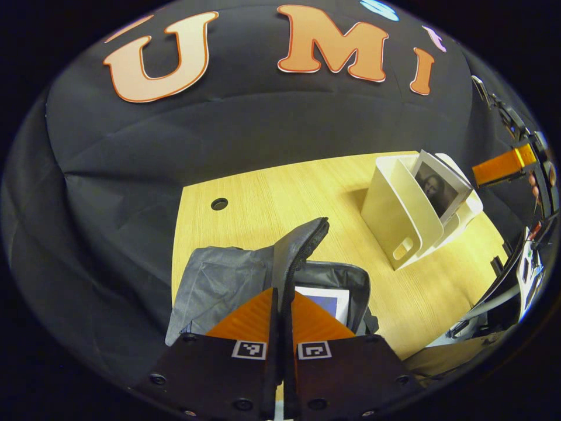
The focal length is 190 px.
How far does the schoolbag at column 232, row 280 lie from the point of view of this shot? A rough figure will do.

approx. 14 inches

Determine the additional camera distance of the point at column 234, row 266 over the white bookshelf at column 401, row 216. A rough figure will do.

approx. 2 inches

How much farther than the point at column 148, row 110 is the point at column 366, row 188 from the camera? A rough figure will do.

approx. 9 inches

Find the distance between the white bookshelf at column 401, row 216 and the table at column 279, row 199. A rough figure will do.

approx. 14 inches

Tell me the distance from the viewpoint to the point at column 175, row 138. A rough figure will do.

approx. 19 inches

Find how much deeper the point at column 287, row 220 is than the point at column 302, row 329 in this image. A rough figure will do.

approx. 17 inches

